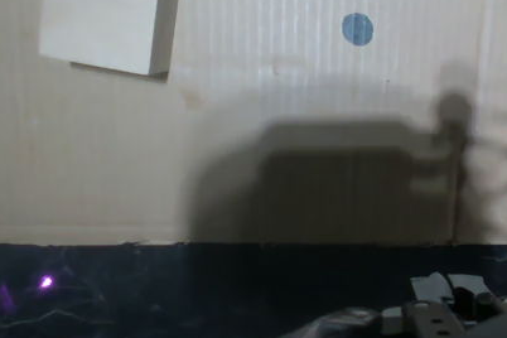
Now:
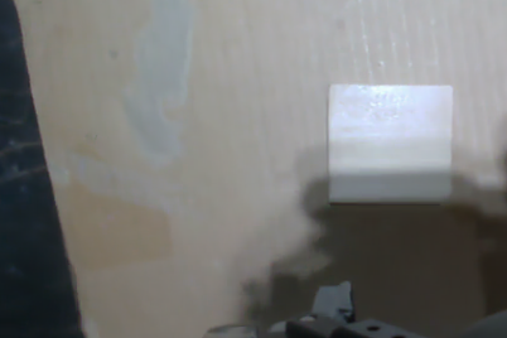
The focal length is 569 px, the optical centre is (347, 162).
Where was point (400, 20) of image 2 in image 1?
out of view
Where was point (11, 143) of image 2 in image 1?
out of view
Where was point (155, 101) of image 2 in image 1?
out of view
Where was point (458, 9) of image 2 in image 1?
out of view
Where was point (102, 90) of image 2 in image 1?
out of view
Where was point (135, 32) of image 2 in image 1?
out of view
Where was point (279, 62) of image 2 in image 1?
out of view
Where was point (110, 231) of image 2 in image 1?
out of view
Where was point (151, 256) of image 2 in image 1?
out of view
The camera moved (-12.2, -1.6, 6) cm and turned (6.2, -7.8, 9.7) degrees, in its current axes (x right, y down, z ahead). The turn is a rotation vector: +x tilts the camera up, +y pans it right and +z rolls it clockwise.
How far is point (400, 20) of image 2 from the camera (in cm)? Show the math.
Same point in image 1: out of view, so can't triangulate
Depth by eye ≈ 32.8 cm
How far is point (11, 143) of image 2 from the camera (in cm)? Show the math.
Same point in image 1: out of view, so can't triangulate
Depth by eye ≈ 33.7 cm
